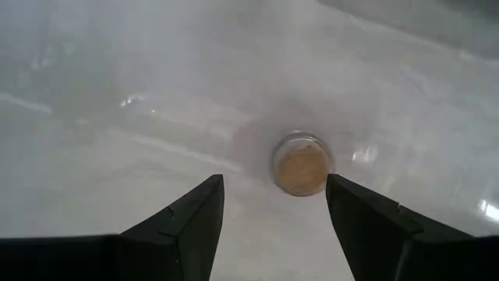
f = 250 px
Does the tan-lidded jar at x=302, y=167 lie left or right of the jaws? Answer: right
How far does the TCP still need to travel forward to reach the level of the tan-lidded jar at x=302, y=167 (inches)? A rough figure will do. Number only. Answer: 2
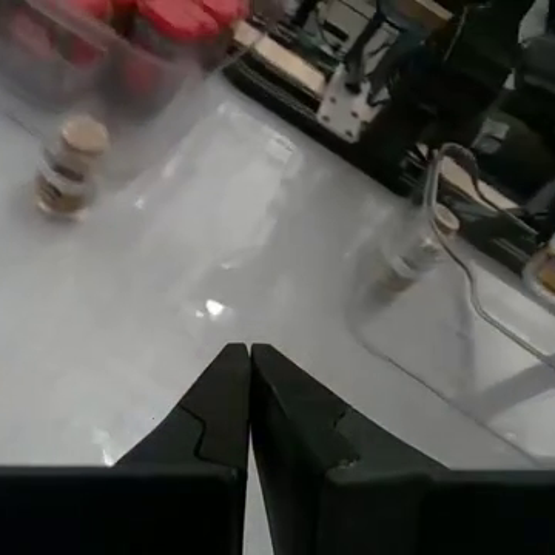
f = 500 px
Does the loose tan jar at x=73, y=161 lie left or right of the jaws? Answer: left
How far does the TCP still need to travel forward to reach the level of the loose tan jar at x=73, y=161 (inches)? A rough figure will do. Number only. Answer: 8
